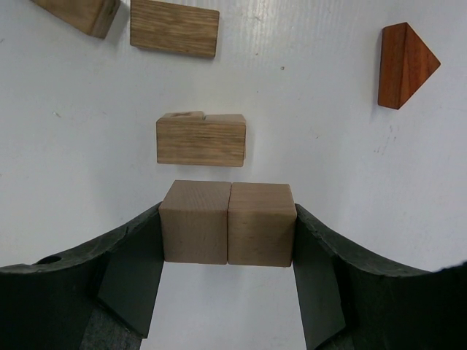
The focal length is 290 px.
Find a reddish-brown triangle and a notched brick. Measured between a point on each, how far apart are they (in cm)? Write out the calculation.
Reddish-brown triangle: pixel (405, 64), depth ≈ 20.2 cm
Notched brick: pixel (201, 138), depth ≈ 19.4 cm
Difference in the image plane ≈ 15.3 cm
Depth difference = 20.2 - 19.4 = 0.8 cm
Total distance = √(difference in the image plane² + depth difference²) = √(15.3² + 0.8²) = 15.3 cm
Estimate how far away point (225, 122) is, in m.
0.198
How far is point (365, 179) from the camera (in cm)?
26.4
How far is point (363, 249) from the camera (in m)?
0.088
